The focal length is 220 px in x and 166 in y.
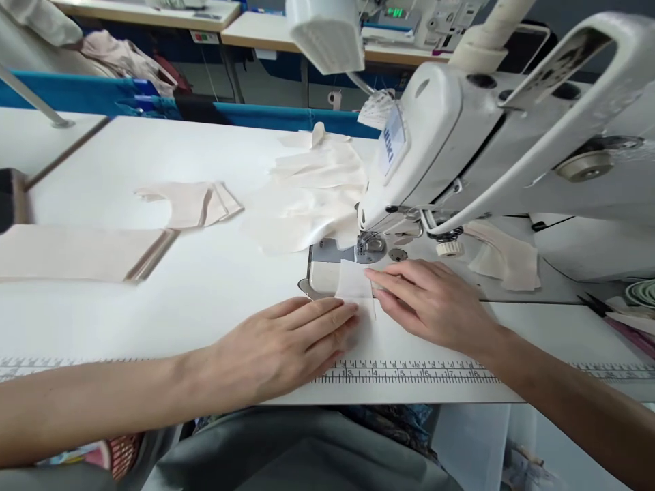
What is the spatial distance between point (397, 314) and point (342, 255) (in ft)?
0.366

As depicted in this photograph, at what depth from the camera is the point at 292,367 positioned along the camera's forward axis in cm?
15.0

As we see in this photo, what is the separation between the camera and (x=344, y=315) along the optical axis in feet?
0.633

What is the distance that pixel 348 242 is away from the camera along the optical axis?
29.0 centimetres

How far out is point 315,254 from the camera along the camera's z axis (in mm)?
278

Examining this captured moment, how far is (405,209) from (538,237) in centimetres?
32.2

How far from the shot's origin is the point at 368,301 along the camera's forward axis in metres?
0.245

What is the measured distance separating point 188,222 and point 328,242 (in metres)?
0.181

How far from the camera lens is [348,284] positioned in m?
0.257

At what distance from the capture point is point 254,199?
1.038 feet

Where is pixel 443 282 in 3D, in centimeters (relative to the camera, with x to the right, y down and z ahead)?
(10.8, 4.5, 20.1)

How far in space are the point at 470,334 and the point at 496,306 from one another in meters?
0.111

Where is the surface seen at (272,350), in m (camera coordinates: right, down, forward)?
(-0.039, 0.100, 0.155)

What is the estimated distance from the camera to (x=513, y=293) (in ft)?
0.893

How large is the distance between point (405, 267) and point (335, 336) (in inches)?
4.18

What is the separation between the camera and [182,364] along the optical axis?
15.7 cm

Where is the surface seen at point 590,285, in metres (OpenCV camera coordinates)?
(0.345, 0.070, 0.281)
